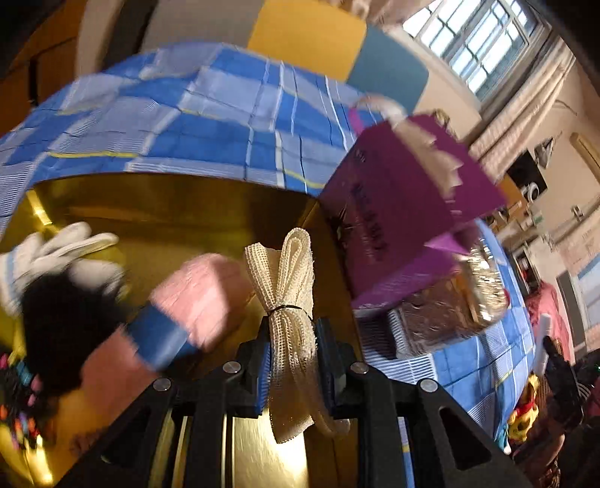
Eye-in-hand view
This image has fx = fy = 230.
Which of the two, the spot at (398, 378) or the spot at (293, 263), is further from the camera? Probably the spot at (398, 378).
How far back from the spot at (200, 215) is the spot at (282, 73) along the optical axis? 25.6 cm.
Along the viewing direction, how far away is the spot at (412, 281)? I'd estimate 13.6 cm.
closer one? the spot at (421, 148) / the spot at (347, 233) The spot at (421, 148), I think.
What is the direct line distance between the spot at (282, 73) and the spot at (347, 233)? I'd say 53.6 cm.
